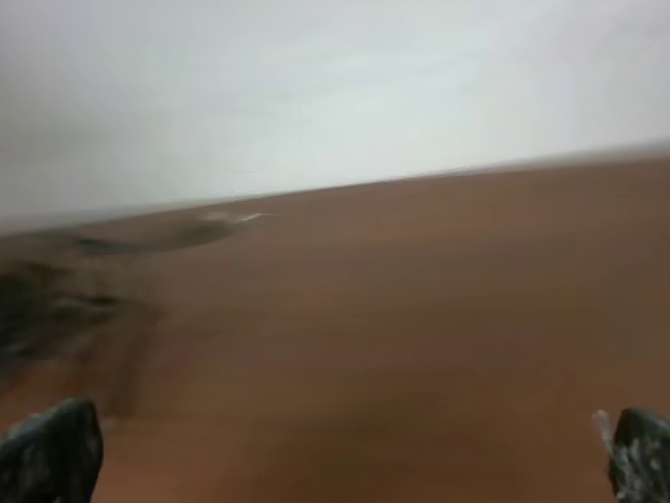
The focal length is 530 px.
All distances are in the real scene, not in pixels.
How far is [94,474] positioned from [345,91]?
1.857ft

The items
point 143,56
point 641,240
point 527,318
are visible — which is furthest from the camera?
point 143,56

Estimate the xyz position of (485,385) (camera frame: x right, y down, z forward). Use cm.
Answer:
(9.4, 8.3, 32.9)

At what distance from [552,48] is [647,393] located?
368 mm

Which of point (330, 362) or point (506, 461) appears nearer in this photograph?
point (506, 461)

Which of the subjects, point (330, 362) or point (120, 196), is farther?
point (120, 196)

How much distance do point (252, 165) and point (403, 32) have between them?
267 mm

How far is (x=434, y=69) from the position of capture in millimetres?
567

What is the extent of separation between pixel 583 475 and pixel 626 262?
0.627ft

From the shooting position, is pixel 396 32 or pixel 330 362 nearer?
pixel 330 362

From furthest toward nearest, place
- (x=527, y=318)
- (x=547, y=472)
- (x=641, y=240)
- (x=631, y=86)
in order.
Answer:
(x=631, y=86) → (x=641, y=240) → (x=527, y=318) → (x=547, y=472)

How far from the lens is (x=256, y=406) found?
37.3 cm

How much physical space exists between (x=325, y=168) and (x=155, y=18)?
0.27m

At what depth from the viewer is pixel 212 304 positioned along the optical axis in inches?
20.02

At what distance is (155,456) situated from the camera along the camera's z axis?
1.181ft

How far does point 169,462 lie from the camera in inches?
13.86

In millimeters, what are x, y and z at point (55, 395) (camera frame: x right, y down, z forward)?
(-231, 119, 455)

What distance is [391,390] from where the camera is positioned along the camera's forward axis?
35.0 cm

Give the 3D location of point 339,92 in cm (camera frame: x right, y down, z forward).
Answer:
(0.6, -18.5, 61.7)

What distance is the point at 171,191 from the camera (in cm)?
77.9

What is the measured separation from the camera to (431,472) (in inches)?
11.36

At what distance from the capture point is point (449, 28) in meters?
0.54

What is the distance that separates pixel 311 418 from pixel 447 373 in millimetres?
93
